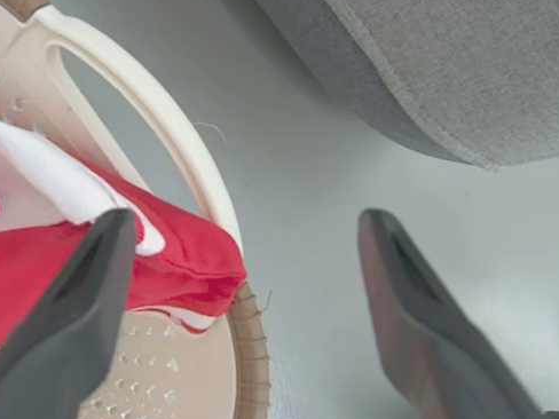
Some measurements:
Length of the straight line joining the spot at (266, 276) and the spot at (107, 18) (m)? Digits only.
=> 0.199
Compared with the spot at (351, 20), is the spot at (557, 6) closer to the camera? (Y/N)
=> Y
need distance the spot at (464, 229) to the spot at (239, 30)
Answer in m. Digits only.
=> 0.289
